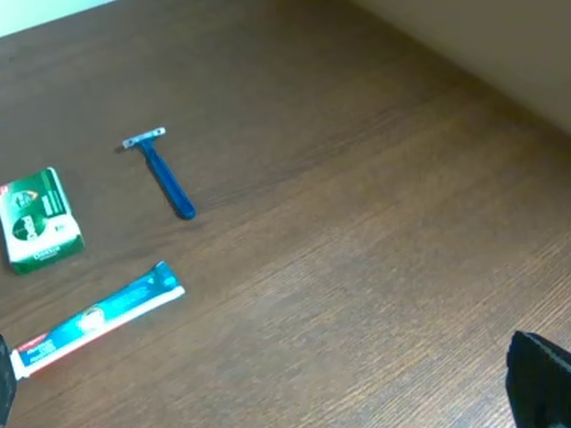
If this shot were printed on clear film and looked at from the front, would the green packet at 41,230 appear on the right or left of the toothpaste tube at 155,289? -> left
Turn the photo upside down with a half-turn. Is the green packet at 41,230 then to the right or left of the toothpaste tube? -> right
